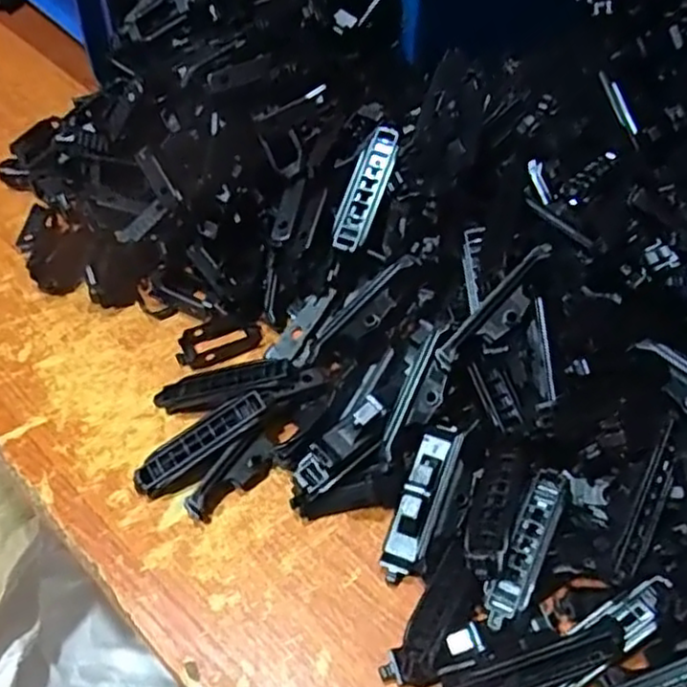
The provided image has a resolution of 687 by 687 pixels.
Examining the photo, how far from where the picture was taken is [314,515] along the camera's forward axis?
0.357 meters

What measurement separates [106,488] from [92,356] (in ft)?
0.296

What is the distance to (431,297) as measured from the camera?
0.390 metres

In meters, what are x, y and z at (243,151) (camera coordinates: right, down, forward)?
(-0.059, -0.113, 0.414)

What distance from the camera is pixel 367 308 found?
1.253 ft

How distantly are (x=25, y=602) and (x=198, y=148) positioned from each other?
1.010ft

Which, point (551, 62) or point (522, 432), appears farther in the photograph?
point (551, 62)

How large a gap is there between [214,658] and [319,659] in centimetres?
4.7

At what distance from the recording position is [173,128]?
1.453ft

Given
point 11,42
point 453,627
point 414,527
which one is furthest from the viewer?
point 11,42

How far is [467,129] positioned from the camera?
1.291 ft

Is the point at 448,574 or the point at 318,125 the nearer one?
the point at 448,574

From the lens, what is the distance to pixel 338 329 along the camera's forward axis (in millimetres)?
389

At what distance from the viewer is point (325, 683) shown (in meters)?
0.310

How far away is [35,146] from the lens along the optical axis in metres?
0.512

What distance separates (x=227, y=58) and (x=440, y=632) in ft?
1.071

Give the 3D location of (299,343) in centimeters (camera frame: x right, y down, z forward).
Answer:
(-2.5, 0.0, 39.9)

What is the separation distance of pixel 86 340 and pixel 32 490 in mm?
100

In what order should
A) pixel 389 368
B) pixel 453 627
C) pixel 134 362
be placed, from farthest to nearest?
1. pixel 134 362
2. pixel 389 368
3. pixel 453 627

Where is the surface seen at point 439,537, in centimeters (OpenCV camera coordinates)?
(4.6, 9.3, 33.7)

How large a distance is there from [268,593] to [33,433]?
160 mm

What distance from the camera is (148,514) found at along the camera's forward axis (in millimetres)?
358

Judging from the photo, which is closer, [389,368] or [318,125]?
[389,368]
